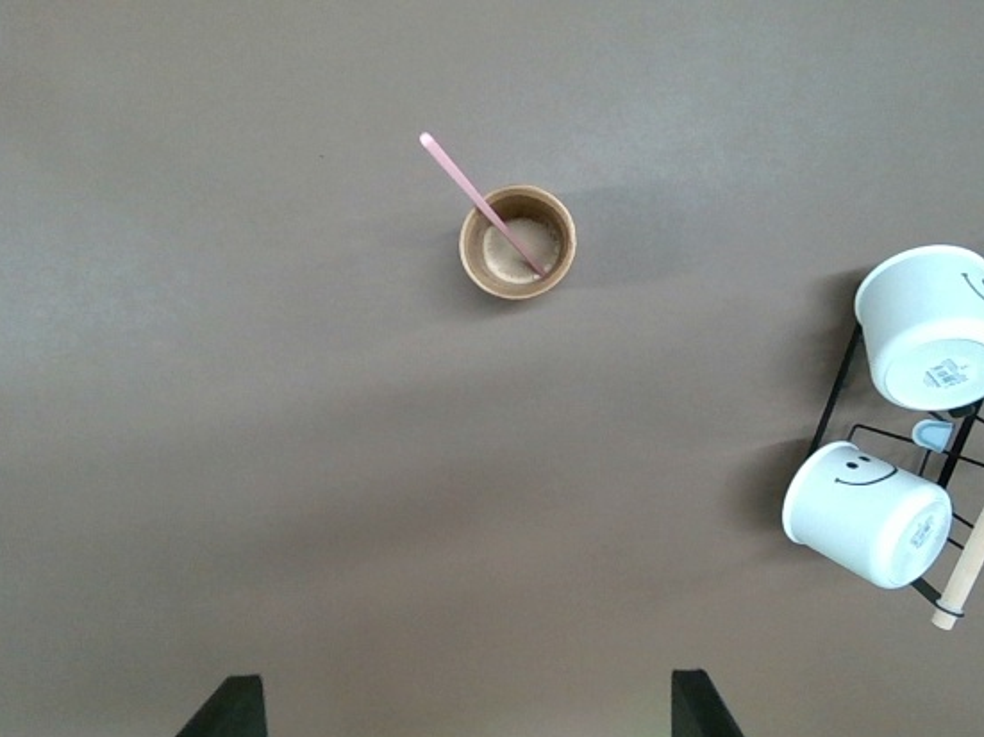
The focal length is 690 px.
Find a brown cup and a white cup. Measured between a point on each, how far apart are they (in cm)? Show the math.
Brown cup: pixel (522, 200), depth ≈ 50.4 cm
White cup: pixel (938, 343), depth ≈ 45.6 cm
Offset across the image ≈ 29.8 cm
Depth offset = 50.4 − 45.6 = 4.8 cm
Straight-line distance = √(offset across the image² + depth offset²) = √(29.8² + 4.8²) = 30.2 cm
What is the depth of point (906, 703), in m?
0.692
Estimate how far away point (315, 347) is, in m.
0.632
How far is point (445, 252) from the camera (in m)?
0.605
